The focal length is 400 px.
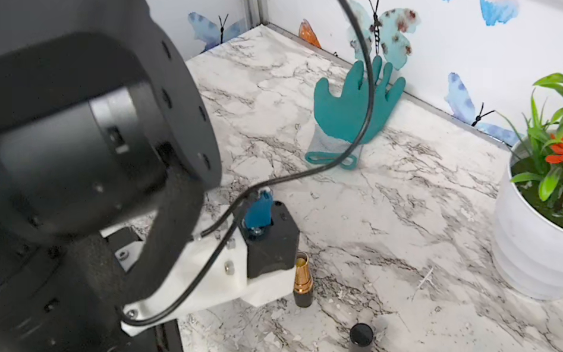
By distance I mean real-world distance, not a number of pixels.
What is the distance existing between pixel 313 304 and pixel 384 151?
22.8 centimetres

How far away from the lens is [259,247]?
0.198 metres

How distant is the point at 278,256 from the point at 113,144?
4.31 inches

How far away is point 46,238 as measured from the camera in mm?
128

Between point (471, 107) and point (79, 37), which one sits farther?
point (471, 107)

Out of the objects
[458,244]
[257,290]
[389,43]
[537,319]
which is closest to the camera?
[257,290]

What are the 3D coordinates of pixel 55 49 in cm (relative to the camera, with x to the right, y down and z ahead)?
(-5.3, -2.8, 10.8)

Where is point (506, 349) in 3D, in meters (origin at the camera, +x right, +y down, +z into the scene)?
(0.206, 0.148, 0.330)

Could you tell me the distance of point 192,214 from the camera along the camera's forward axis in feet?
0.429

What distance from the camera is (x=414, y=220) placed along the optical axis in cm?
43.9

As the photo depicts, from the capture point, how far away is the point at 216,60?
70.0cm

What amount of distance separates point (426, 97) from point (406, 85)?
3.9 centimetres

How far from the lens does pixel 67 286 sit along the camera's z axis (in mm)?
151

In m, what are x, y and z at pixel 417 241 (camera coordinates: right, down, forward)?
(0.152, 0.068, 0.420)

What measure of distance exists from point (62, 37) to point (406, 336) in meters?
0.340

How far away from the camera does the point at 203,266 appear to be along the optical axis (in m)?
0.187

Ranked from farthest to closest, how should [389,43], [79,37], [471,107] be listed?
1. [389,43]
2. [471,107]
3. [79,37]

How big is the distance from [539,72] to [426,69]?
16.1 cm

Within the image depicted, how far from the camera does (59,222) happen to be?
12.3 cm

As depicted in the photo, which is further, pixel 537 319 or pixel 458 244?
pixel 458 244

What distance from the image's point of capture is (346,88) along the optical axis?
1.979ft

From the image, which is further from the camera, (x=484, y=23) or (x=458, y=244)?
(x=484, y=23)

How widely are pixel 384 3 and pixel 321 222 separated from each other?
34.0cm
